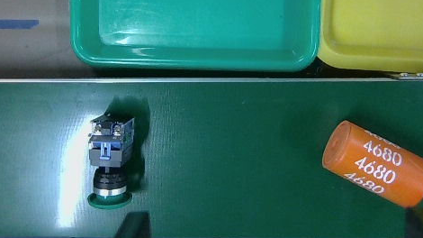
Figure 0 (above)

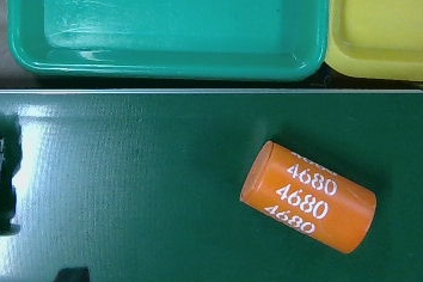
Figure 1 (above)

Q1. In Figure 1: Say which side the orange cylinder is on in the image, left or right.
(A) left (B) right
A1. (B)

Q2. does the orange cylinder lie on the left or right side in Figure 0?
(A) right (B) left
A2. (A)

